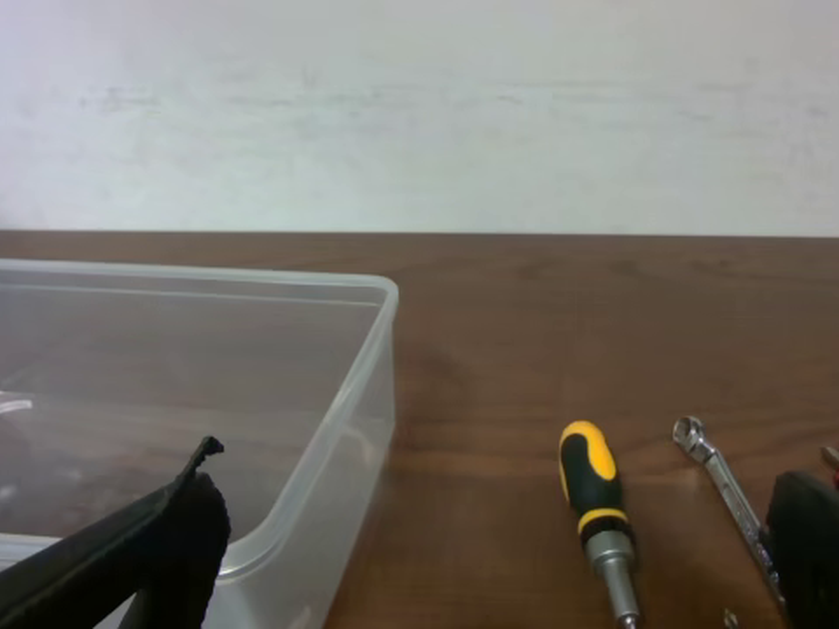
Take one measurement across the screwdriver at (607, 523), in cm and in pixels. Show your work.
Real size ~ 2.4 cm
Endpoints: (579, 531), (628, 519)
Size in the image = sqrt((628 - 579)**2 + (531 - 519)**2) = 50 px
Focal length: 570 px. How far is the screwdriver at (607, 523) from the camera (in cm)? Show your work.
Distance from the camera = focal length * real size / size in the image = 570 * 2.4 / 50 = 27.4 cm
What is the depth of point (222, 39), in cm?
53.4
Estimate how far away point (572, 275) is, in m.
0.531
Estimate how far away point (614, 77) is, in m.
0.532
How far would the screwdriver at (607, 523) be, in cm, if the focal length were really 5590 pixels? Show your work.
Distance from the camera = focal length * real size / size in the image = 5590 * 2.4 / 50 = 268.3 cm
